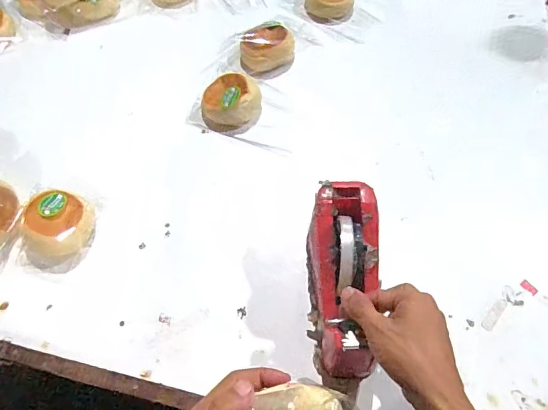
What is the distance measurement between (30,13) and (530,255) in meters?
0.90

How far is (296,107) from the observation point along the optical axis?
648 mm

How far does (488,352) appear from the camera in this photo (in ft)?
1.53

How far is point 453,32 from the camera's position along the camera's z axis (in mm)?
713

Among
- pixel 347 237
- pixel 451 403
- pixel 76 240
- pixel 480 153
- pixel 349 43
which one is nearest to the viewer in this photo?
pixel 451 403

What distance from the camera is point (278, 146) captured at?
0.62m

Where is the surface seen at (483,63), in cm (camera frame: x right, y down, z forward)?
(35.5, -24.1, 68.3)

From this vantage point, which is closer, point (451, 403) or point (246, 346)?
point (451, 403)

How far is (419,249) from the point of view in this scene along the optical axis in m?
0.54

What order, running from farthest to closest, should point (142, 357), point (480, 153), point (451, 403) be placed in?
point (480, 153)
point (142, 357)
point (451, 403)

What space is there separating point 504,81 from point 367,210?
0.42 m

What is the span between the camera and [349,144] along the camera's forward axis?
627 millimetres

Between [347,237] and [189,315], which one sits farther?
[189,315]

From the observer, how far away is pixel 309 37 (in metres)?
0.69

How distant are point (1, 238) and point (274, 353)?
378mm

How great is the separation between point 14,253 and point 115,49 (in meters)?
0.38

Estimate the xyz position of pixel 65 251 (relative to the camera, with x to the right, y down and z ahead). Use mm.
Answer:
(-268, 60, 512)

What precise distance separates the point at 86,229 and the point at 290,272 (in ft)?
0.91

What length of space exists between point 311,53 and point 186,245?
1.284ft

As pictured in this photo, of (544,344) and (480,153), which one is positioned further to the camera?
(480,153)

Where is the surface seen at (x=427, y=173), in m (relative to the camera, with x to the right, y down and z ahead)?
(0.234, -0.048, 0.609)

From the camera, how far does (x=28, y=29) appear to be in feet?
2.32

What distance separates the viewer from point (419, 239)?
553 mm
